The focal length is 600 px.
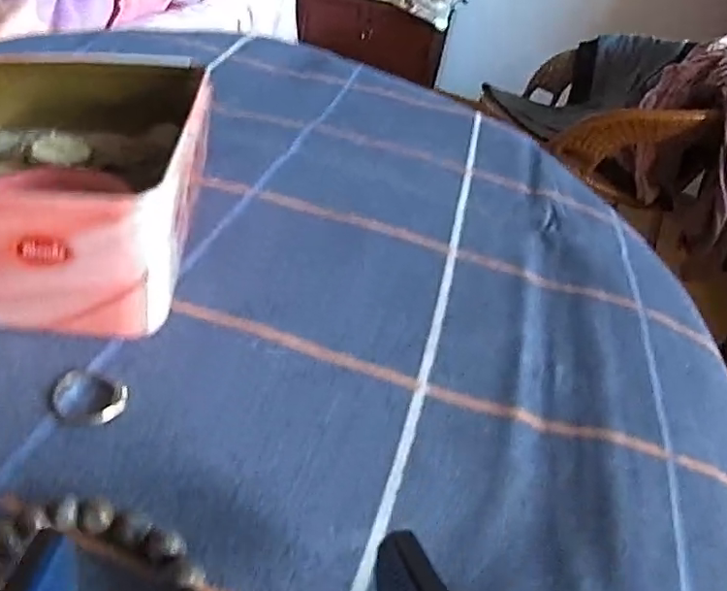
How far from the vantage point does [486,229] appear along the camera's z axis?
0.926ft

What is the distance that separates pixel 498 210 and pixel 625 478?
16.5 cm

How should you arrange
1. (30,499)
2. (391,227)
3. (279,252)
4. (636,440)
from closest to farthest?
(30,499), (636,440), (279,252), (391,227)

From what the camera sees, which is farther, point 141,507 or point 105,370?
point 105,370

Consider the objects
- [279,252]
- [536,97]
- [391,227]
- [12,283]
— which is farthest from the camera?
[536,97]

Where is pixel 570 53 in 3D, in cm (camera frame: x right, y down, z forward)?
(53.5, -59.9, 132.9)

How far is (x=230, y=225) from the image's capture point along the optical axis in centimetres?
23.8

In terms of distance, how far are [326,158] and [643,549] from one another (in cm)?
23.5

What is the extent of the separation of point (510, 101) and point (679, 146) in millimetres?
418

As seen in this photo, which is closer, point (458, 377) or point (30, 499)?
point (30, 499)

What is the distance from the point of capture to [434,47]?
192.3cm

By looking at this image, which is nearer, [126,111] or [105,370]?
[105,370]

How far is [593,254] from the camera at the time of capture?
28.6cm

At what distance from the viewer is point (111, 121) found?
27.6cm

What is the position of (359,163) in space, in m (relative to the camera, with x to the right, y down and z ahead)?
(0.000, -0.069, 0.309)

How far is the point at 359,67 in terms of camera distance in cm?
43.3

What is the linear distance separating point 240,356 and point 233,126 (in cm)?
18.4

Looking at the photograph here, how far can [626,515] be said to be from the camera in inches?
6.15

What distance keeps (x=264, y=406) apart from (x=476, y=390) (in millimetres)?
71

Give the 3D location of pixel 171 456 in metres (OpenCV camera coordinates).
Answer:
(-0.049, 0.041, 0.143)

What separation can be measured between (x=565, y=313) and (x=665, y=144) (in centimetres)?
89.4

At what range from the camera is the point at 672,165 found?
97.8 cm

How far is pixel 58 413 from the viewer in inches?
5.63
